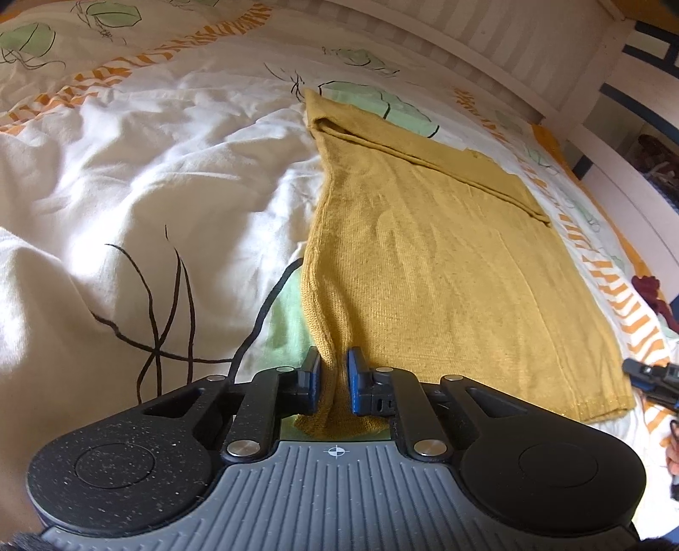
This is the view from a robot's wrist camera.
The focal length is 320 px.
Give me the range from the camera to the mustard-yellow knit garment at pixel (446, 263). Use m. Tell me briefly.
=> 0.233 m.
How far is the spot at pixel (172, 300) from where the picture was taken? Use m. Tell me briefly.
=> Roughly 0.130 m from the viewpoint.
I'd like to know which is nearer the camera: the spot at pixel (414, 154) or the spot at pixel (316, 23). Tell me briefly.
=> the spot at pixel (414, 154)
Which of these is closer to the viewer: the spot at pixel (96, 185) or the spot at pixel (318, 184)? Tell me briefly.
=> Should be the spot at pixel (96, 185).
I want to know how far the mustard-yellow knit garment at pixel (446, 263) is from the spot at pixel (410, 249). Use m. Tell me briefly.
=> Around 0.032 m.
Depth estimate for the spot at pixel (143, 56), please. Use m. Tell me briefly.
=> Close to 0.332 m.
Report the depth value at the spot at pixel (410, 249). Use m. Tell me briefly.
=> Close to 0.228 m.
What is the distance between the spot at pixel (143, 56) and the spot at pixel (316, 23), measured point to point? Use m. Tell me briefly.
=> Looks like 0.802 m.
